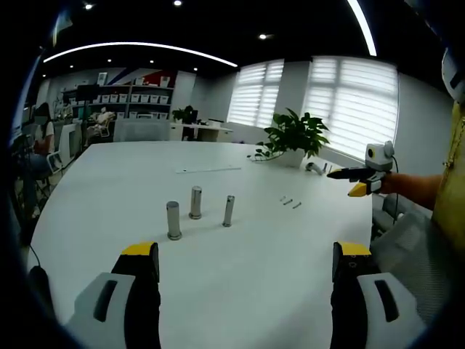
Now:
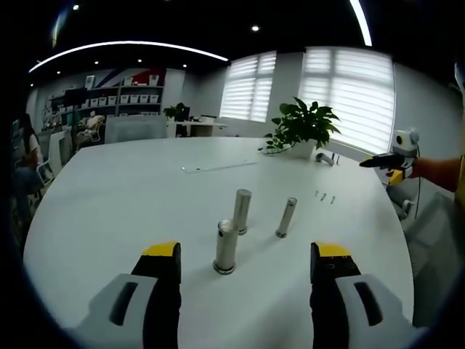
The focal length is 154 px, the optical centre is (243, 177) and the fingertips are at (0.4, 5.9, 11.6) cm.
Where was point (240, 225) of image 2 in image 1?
[194, 212]
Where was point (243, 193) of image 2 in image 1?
[197, 189]
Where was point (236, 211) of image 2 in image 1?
[192, 202]
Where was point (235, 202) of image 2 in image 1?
[191, 195]
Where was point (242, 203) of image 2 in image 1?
[195, 195]
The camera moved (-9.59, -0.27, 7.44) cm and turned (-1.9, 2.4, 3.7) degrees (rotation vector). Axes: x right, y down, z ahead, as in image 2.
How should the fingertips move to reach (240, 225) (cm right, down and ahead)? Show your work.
Match in image 1: (194, 212)
Lens distortion: small
Corrected for the turn = (194, 212) rotated by (1.9, -2.4, -3.7) degrees = (189, 210)
Parallax in x = 189 - 240 = -51 px
Pixels from centre = 189 - 243 = -54 px
Depth = (focal length * move right - pixels from centre * move ahead) / parallax = (154 * (-9.59) - (-54) * 7.44) / (-51) = (-1476.86 - (-401.76)) / (-51) = -1075.1 / (-51) = 21.1 cm
Right of the camera: about -0.5 cm
Down from the camera: about 6.9 cm
From the fingertips = (right, down, depth) - fingertips = (-0.5, 6.9, 21.1) - (0.4, 5.9, 11.6) = (-0.9, 1.0, 9.5) cm
If I closed now, would that point be between the fingertips? no
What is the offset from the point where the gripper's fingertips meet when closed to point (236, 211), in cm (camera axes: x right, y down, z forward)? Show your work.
Match in image 1: (192, 202)
Lens distortion: too large to triangulate
Estimated depth: about 20.4 cm
Right of the camera = (x - centre x) * depth / focal length = (236 - 243) * 20.4 / 154 = -0.9 cm
Down from the camera = (y - centre y) * depth / focal length = (211 - 177) * 20.4 / 154 = 4.5 cm
From the fingertips = (right, down, depth) - fingertips = (-0.9, 4.5, 20.4) - (0.4, 5.9, 11.6) = (-1.3, -1.4, 8.8) cm
If I closed now, would that point be between the fingertips? no
